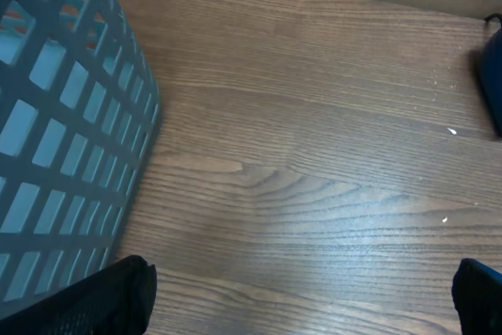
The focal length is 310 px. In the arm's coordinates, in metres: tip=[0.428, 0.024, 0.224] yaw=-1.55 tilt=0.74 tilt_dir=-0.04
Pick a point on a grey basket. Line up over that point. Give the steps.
Grey basket: at (77, 93)
Going straight down, the gripper lands at: (283, 261)
Error right in the picture ≈ -0.127 m
Error up in the picture ≈ 0.097 m
Picture right, in the arm's axes = (cos(yaw), sin(yaw)) = (cos(-1.55), sin(-1.55)) = (0.021, -1.000)
Picture up, in the arm's axes = (-sin(yaw), cos(yaw)) = (1.000, 0.021)
Move = error right × picture right + error up × picture up = -0.127 × (0.021, -1.000) + 0.097 × (1.000, 0.021) = (0.094, 0.129) m
Target = tip + move = (0.428, 0.024) + (0.094, 0.129) = (0.522, 0.153) m
Length of the move = √(0.094² + 0.129²) = 0.160 m
Lined up already (within 0.02 m)? 0.160 ≥ 0.02, so no
